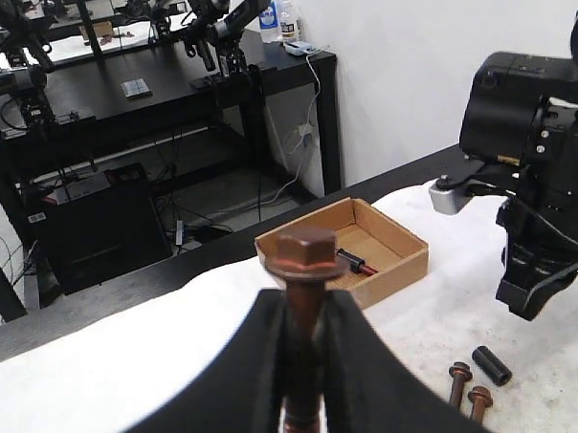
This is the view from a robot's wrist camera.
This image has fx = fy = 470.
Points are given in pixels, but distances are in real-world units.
The distance from point column 290, row 100 to point column 368, row 48 is 0.6 m.
Of point column 58, row 50 and point column 297, row 297, the one nearer the lens is point column 297, row 297.
The range from the camera to point column 290, row 100 is 1.9 m.
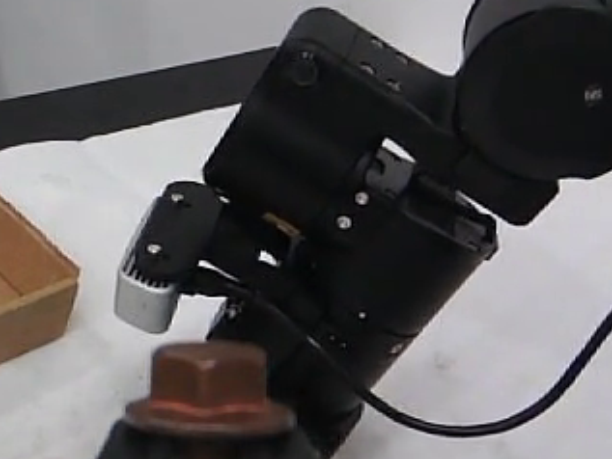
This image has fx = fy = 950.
The distance from point column 473, row 454 to point column 93, row 186 is 0.3 m.
Of point column 14, row 176 and point column 379, row 170, the one nearer the lens is point column 379, row 170.
The range from the camera to point column 545, row 18 is 0.3 m.
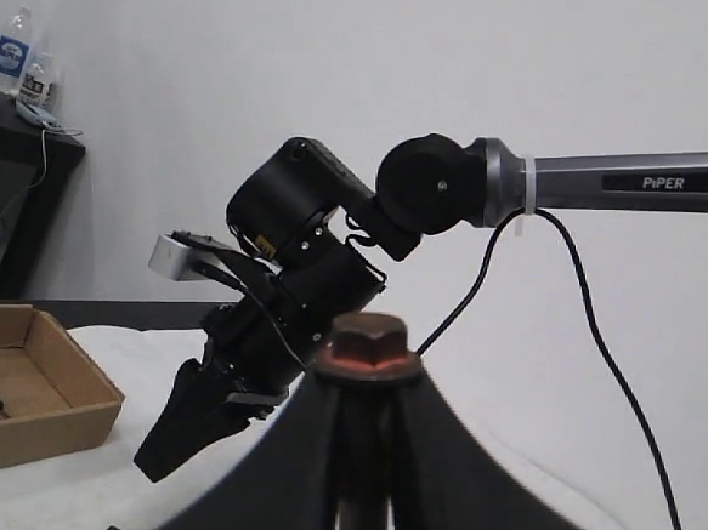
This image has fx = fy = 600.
The distance from point column 312, row 445 to point column 525, row 387 is 0.7 m.
Of point column 86, row 83 and point column 323, row 315, the one nearer the lens is point column 323, row 315.
The range from the camera to point column 525, row 387 is 0.8 m.
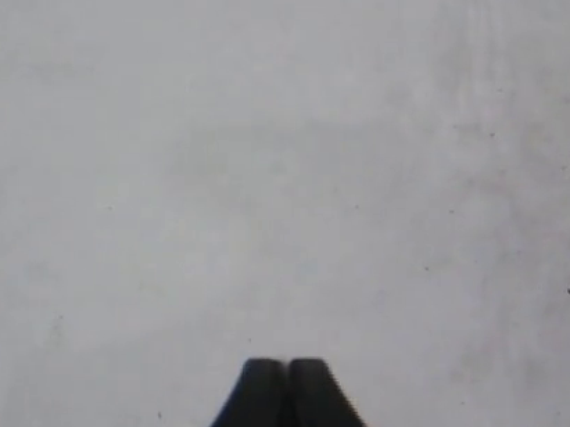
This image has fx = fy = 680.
The distance from point column 447, row 411 to point column 286, row 151 is 0.1 m.
Of point column 286, row 151 and point column 447, row 411, the one nearer the lens is point column 447, row 411.
The range from the camera to point column 420, row 74 is 0.3 m.
